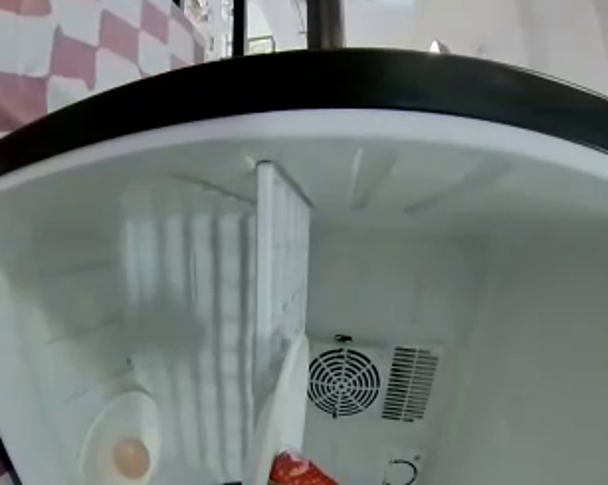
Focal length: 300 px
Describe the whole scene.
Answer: The view looks into a white compartment with a dark rim, split by a white divider. A white dish with an orange-brown round thing sits on the left, and something red is near the bottom middle. Beyond the rim, a pink and white checked pattern shows at the top left.
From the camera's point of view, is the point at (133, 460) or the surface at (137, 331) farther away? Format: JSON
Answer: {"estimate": "surface at (137, 331)"}
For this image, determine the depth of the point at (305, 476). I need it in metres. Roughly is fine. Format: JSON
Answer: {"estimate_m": 0.12}
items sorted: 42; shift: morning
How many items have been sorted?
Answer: 42 items have been sorted.
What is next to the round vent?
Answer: A rectangular slotted vent is right next to the round one.
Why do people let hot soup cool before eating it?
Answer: They let it cool so that it doesn't burn their mouth.
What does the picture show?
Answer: It shows the white inside of what looks like a small fridge, with a divider, a round vent and a few items near the bottom of the view.
